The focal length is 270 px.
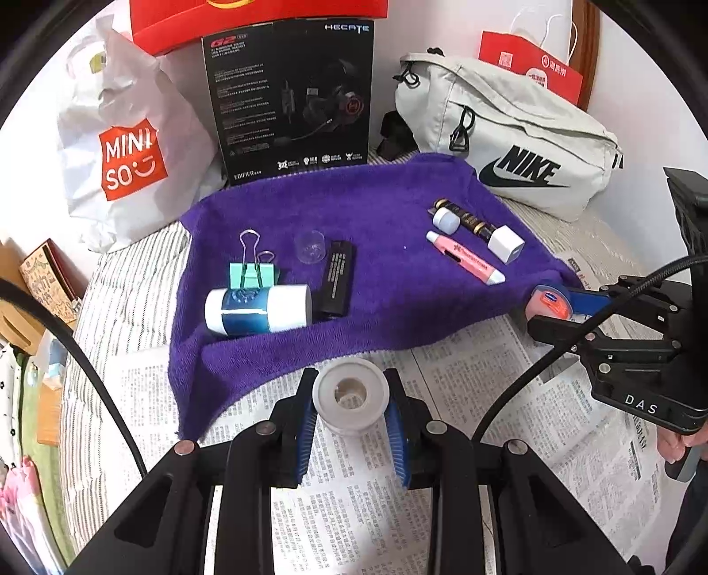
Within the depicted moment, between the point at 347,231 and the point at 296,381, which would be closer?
the point at 296,381

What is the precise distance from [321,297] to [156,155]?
9.42 inches

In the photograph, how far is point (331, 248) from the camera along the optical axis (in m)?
0.240

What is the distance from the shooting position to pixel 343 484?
0.466 ft

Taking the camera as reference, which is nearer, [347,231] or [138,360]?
[138,360]

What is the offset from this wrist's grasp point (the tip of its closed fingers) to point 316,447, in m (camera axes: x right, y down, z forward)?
(-0.021, 0.055, 0.026)

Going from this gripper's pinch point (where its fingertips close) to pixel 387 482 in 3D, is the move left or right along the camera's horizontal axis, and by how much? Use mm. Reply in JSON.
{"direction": "right", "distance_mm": 24}

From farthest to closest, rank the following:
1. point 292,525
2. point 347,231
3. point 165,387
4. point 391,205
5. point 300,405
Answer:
point 391,205
point 347,231
point 165,387
point 292,525
point 300,405

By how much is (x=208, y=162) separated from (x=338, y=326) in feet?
0.996

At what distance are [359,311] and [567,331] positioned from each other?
153 millimetres

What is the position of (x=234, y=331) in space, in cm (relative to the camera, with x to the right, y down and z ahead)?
(-8.1, 1.7, 17.9)

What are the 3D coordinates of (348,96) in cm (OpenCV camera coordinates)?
(-0.1, -27.8, 27.9)

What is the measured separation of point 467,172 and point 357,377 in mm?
317

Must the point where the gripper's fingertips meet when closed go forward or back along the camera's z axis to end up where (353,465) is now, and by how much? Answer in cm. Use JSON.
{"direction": "forward", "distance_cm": 1.9}

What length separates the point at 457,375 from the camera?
7.31 inches

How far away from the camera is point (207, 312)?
0.174 meters

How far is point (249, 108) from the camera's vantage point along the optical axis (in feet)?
0.844

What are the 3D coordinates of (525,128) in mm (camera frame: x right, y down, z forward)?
(239, -243, 252)

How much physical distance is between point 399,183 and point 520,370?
25.0 centimetres

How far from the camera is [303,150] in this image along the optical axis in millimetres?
332

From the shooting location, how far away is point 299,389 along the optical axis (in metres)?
0.100

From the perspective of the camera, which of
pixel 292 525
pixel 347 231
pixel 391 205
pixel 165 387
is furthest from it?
pixel 391 205

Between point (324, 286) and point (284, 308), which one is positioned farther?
point (324, 286)

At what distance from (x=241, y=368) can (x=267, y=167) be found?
29.8 cm

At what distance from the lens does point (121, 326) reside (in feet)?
0.682

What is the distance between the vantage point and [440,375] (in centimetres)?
18.6

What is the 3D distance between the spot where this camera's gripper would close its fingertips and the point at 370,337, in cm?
5.0
